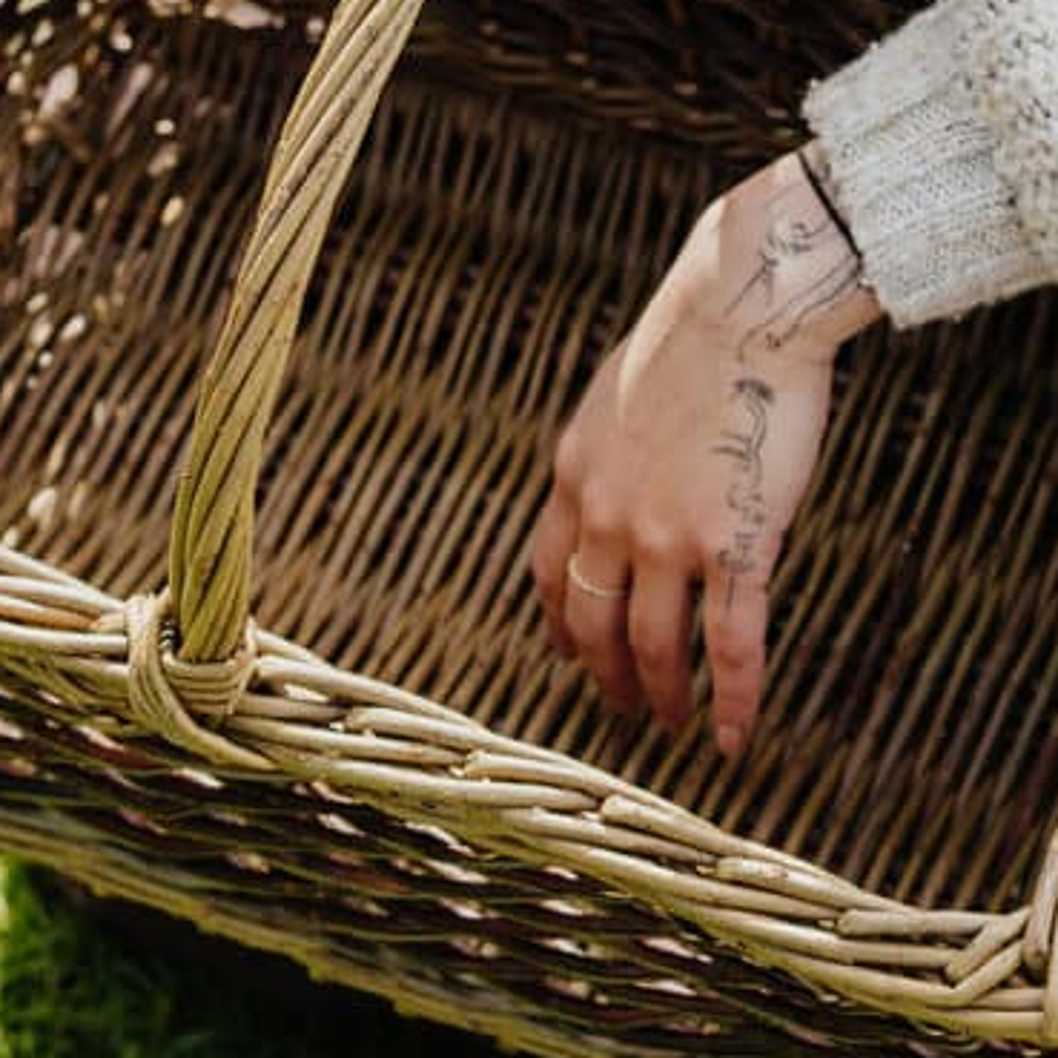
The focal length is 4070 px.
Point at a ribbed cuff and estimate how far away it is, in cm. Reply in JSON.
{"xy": [921, 179], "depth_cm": 113.6}
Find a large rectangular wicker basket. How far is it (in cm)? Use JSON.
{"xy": [339, 497], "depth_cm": 138.7}
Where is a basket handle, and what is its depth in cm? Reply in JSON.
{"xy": [368, 67], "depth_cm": 103.5}
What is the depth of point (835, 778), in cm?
129.4
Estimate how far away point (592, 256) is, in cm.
142.6
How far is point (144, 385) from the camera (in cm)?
141.2
